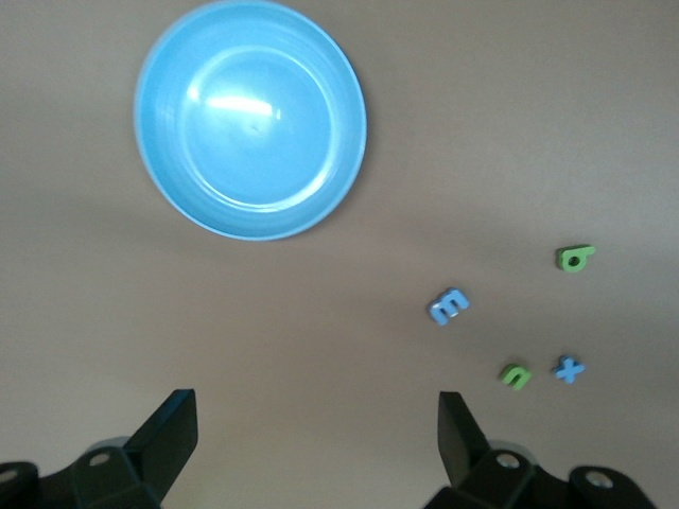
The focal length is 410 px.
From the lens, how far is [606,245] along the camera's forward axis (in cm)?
41.0

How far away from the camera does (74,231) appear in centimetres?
40.3

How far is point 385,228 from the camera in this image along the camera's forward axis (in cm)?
40.4

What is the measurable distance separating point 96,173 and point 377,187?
0.268m

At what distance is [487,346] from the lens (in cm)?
43.8

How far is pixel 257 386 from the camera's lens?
447mm

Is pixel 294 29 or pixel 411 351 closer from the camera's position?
pixel 294 29

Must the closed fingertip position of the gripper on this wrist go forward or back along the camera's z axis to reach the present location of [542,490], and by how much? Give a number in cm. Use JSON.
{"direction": "back", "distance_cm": 6.5}

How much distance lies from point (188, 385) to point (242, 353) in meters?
0.073

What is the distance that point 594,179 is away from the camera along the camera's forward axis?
393 millimetres

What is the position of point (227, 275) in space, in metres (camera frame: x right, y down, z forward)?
(-0.116, 0.016, 0.415)

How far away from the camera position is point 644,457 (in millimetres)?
476

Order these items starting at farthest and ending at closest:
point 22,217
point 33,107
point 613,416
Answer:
point 613,416
point 22,217
point 33,107

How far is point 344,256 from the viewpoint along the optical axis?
411mm

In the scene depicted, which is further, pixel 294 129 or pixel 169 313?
pixel 169 313

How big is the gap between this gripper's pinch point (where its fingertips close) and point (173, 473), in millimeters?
55

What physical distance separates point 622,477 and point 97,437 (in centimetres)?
52.7

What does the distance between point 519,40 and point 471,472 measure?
1.243ft

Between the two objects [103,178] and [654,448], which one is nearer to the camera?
[103,178]

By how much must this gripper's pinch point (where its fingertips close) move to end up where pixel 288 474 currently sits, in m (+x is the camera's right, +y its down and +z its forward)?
(-0.054, 0.189, 0.313)

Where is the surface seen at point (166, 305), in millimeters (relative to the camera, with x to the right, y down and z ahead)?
(-183, 48, 423)

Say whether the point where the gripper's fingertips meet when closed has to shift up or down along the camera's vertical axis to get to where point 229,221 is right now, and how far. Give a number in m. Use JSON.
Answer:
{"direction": "up", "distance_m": 0.098}

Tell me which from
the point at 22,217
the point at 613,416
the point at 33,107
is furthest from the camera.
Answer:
the point at 613,416

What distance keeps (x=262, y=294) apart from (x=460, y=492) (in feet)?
1.154

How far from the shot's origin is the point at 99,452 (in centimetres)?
10.6

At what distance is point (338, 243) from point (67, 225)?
10.55 inches

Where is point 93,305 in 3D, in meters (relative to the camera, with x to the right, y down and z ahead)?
(-0.258, 0.049, 0.423)
